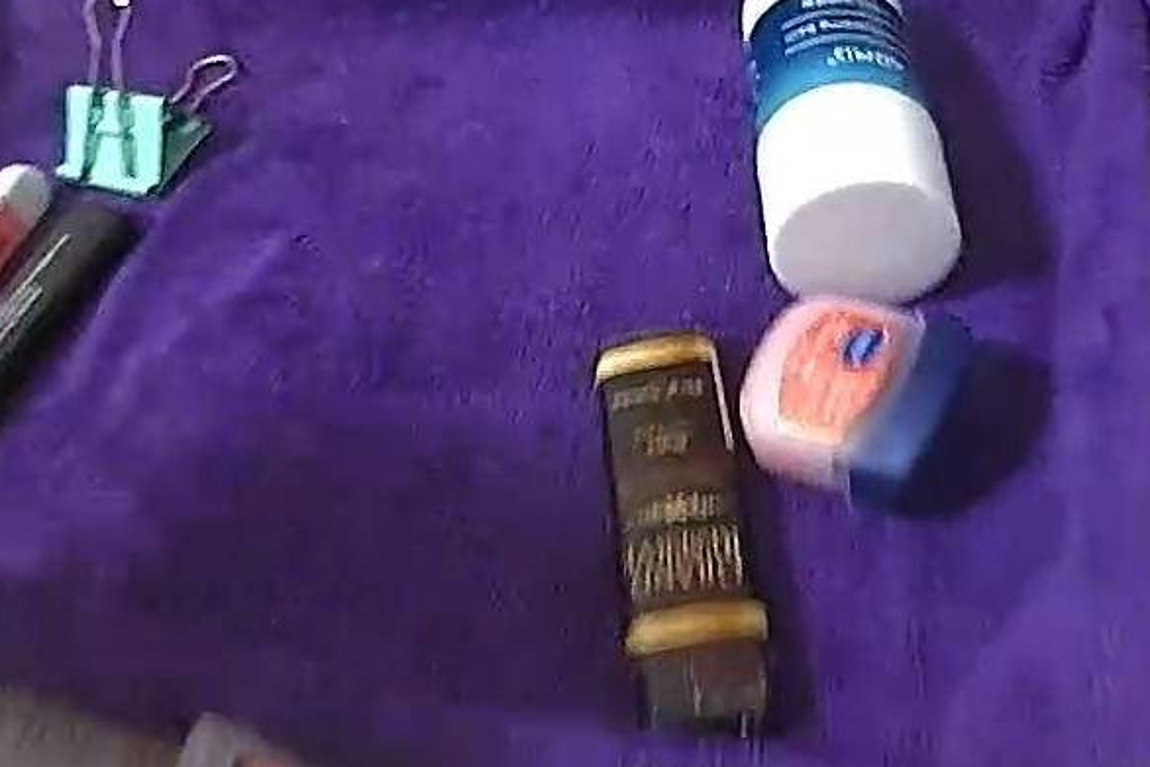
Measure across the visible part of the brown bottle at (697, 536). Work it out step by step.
Real size ≈ 2.2 cm
Endpoints: (614, 546), (745, 531)
Apparent size = √((745 − 614)² + (546 − 531)²) = 132 px
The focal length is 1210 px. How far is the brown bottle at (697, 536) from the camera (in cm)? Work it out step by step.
Distance = focal length × real size / apparent size = 1210 × 2.2 / 132 = 20.2 cm
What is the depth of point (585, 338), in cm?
23.9
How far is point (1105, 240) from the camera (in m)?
0.193
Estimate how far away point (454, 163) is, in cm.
27.5
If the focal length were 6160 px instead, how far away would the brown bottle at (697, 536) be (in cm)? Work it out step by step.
Distance = focal length × real size / apparent size = 6160 × 2.2 / 132 = 102.7 cm
